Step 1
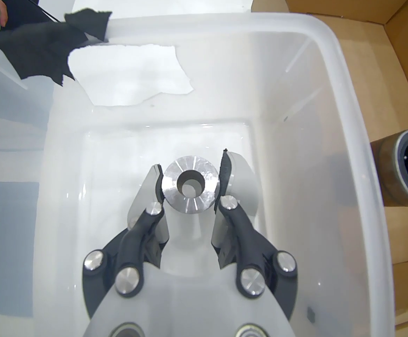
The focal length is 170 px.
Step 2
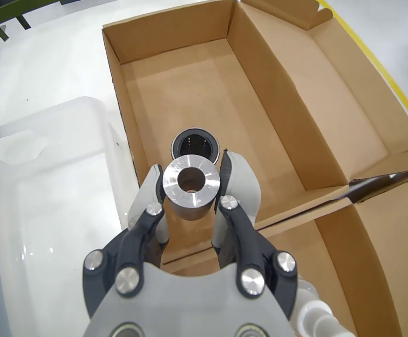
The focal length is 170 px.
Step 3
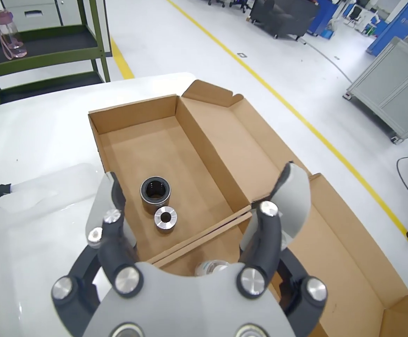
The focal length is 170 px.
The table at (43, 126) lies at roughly 14.4 inches from the camera.
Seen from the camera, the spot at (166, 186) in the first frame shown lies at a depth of 4.2 inches.
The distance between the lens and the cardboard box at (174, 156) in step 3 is 15.6 inches.
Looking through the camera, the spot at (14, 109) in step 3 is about 14.6 inches away.
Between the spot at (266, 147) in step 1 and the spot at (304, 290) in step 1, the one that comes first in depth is the spot at (304, 290) in step 1.
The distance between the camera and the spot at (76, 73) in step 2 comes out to 10.8 inches.
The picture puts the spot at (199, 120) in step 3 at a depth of 15.3 inches.
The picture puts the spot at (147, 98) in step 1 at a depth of 5.1 inches.
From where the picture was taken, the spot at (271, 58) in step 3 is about 85.9 inches away.
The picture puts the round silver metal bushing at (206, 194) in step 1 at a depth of 4.2 inches.
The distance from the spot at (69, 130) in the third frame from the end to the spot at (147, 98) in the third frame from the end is 3.6 inches.
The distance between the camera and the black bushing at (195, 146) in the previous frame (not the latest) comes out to 7.1 inches.
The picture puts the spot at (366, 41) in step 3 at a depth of 170.6 inches.
